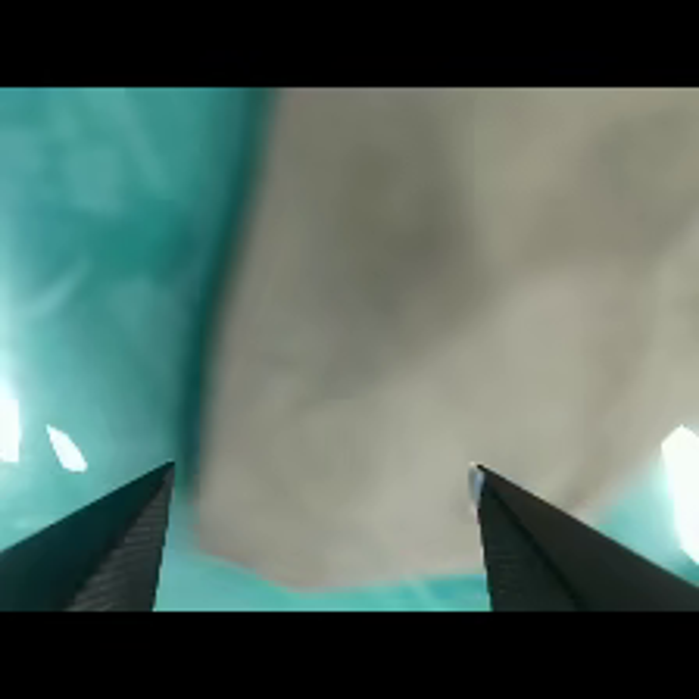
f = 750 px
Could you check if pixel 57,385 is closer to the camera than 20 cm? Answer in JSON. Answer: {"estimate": false}
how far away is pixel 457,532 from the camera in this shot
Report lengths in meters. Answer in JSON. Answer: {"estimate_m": 0.360}
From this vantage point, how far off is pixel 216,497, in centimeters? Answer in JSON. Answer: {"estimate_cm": 31.1}
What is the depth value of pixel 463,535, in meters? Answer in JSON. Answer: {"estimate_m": 0.362}
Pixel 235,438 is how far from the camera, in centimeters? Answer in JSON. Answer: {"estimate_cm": 30.5}
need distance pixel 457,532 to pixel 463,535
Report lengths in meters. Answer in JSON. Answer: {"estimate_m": 0.004}
